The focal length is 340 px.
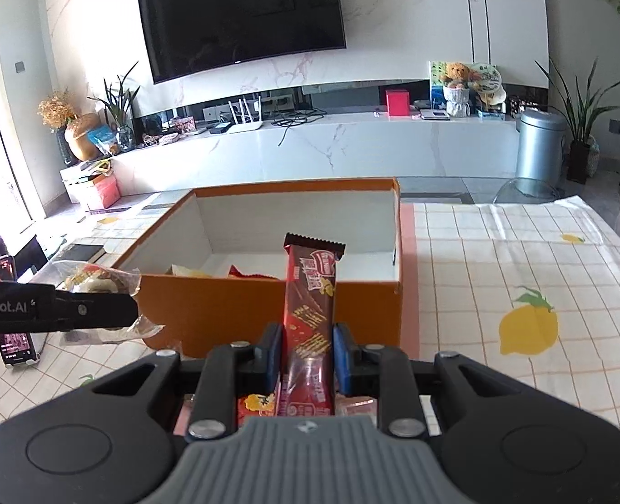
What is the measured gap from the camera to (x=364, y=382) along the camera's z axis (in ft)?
0.290

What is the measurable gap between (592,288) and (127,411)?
1.607 ft

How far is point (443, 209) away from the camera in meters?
0.542

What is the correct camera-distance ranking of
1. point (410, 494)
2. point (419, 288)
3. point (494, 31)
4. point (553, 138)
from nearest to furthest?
point (410, 494) → point (419, 288) → point (553, 138) → point (494, 31)

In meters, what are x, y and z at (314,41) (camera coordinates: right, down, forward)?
(0.022, -1.053, 1.473)

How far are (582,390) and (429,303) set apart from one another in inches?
8.05

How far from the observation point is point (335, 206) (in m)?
0.434

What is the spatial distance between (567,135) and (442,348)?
6.024 ft

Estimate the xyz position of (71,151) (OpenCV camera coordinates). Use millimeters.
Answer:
(-1804, -755, 2027)

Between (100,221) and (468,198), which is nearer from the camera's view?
(100,221)

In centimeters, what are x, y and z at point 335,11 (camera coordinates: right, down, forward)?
(12.4, -117.2, 135.7)

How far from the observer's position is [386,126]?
1538 millimetres

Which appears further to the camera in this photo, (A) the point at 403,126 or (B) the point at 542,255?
(A) the point at 403,126

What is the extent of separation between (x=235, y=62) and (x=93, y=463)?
6.304 ft

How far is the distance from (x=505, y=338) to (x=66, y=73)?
2.943 metres

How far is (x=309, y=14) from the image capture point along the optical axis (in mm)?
1390

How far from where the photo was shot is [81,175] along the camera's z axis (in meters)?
1.790

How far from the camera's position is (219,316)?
0.965 ft

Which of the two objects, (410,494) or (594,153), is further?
(594,153)

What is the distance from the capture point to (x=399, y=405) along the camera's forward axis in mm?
64

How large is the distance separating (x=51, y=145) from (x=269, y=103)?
1.881m

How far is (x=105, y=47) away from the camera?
168.8cm

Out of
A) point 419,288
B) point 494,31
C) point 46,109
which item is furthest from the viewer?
point 46,109
